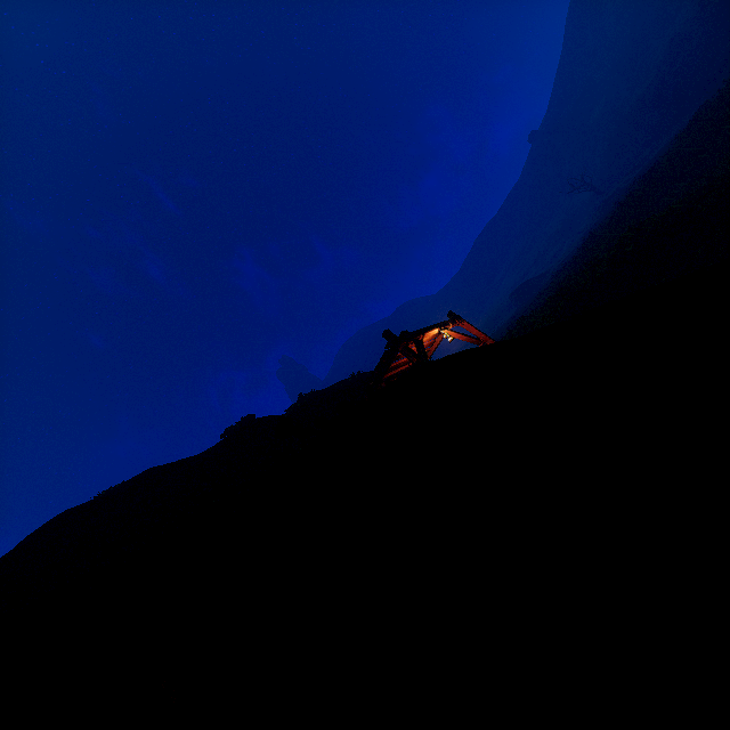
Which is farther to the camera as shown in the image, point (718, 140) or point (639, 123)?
point (639, 123)

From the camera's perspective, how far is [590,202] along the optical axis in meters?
58.3

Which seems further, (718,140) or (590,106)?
(590,106)

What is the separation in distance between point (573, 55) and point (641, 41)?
27.4 metres

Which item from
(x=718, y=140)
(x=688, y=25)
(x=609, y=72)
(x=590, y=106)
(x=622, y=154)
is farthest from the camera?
(x=590, y=106)

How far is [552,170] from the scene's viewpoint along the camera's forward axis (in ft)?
259

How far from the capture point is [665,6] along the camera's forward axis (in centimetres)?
4981

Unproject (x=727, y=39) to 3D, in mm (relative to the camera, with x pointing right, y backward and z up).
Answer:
(35409, -35688, 31840)

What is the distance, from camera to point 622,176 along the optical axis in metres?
51.7

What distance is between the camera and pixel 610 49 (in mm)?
61219

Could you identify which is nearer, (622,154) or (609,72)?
(622,154)

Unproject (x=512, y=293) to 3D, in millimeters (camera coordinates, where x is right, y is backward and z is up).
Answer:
(23168, -57250, 11182)

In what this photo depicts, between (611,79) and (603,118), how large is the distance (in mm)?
6767

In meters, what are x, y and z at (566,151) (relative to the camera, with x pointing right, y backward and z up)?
(38.92, -70.56, 41.35)

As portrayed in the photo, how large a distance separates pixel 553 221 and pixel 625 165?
24340 mm

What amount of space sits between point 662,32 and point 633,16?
39.6 ft

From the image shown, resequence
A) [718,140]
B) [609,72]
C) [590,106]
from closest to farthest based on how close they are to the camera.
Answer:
[718,140], [609,72], [590,106]

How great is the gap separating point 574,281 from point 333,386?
14394 mm

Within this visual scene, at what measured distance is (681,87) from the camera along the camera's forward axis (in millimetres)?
40156

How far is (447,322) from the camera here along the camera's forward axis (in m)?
13.0

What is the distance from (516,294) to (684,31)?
111 ft

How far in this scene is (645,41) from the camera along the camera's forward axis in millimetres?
52281

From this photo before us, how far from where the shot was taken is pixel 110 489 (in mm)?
10938
